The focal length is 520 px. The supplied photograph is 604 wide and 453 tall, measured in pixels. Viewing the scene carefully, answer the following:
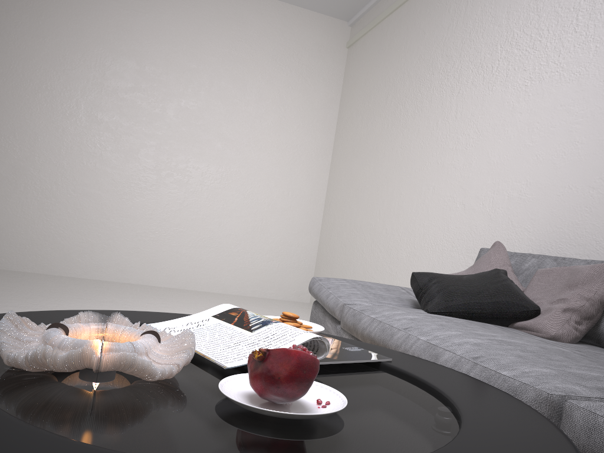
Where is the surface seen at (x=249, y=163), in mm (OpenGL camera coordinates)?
(-783, 679, -5593)

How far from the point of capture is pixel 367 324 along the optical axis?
179 centimetres

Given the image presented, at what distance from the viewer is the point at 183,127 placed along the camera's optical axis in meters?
5.35

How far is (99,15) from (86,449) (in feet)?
18.1

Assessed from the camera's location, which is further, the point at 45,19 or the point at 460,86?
the point at 45,19

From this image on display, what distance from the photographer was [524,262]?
7.63 feet

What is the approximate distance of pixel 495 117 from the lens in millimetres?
3205

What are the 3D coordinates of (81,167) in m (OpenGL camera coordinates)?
(-2.33, 0.57, -5.04)

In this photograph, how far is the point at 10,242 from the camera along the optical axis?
4846 millimetres

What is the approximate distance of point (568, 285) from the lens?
188cm

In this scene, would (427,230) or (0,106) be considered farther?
(0,106)

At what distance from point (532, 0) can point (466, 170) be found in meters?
1.06

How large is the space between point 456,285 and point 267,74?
4.26 metres

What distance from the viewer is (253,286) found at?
5.63 meters

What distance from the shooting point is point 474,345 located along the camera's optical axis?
54.5 inches

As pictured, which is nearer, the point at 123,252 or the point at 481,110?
the point at 481,110

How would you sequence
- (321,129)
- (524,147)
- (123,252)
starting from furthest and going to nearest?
(321,129) > (123,252) > (524,147)

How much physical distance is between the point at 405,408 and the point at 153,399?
0.34 m

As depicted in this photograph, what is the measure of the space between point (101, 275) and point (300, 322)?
14.7ft

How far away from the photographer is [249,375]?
65 centimetres

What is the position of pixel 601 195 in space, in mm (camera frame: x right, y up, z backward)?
(1268, 144, -2380)

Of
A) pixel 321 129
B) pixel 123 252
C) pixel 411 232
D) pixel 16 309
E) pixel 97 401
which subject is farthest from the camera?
pixel 321 129

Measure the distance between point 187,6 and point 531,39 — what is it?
12.1 ft
